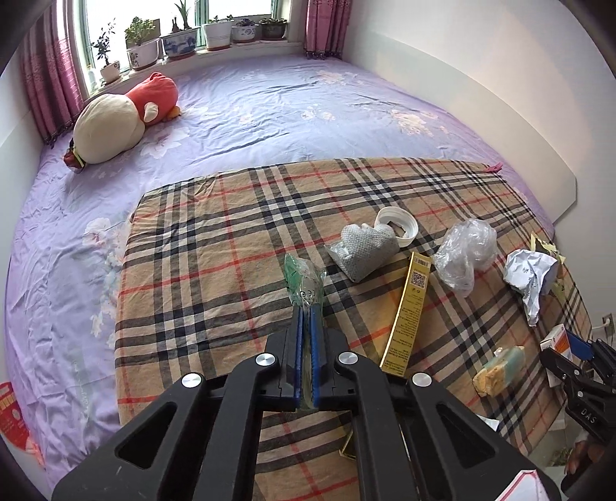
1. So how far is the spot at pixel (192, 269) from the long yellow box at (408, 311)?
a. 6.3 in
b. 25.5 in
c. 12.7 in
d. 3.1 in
a
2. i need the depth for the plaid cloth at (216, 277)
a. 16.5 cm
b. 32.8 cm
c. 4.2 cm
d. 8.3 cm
a
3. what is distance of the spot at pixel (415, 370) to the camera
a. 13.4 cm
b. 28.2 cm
a
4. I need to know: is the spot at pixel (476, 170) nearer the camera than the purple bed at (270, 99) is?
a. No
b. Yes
b
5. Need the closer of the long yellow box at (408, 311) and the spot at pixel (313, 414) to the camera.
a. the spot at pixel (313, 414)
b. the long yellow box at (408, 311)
a
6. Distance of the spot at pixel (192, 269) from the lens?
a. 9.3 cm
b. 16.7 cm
b
